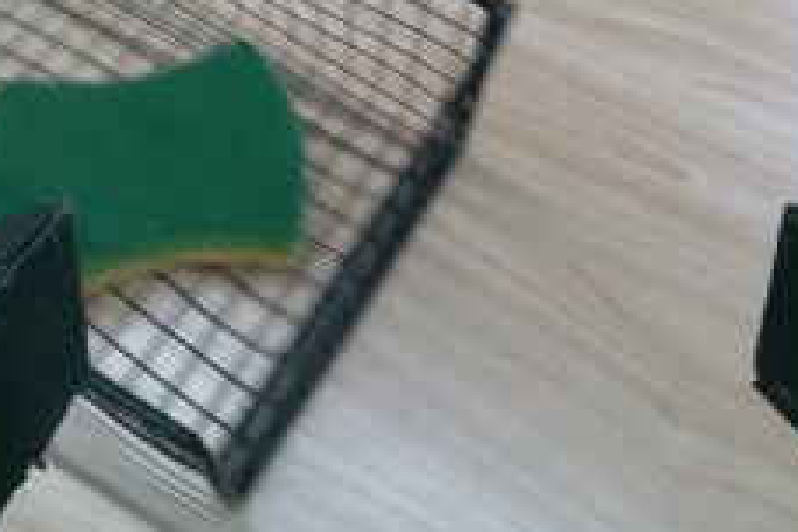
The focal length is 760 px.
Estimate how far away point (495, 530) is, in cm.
21.2
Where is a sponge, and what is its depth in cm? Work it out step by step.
Pixel: (141, 166)
Endpoints: (126, 78), (151, 269)
Span in the image = √((151 - 126)² + (269 - 78)²) = 193 px
Real span ≈ 6.3 cm
Depth = focal length × real span / span in the image = 760 × 6.3 / 193 = 24.8 cm
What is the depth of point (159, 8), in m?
0.300
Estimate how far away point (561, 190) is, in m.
0.271
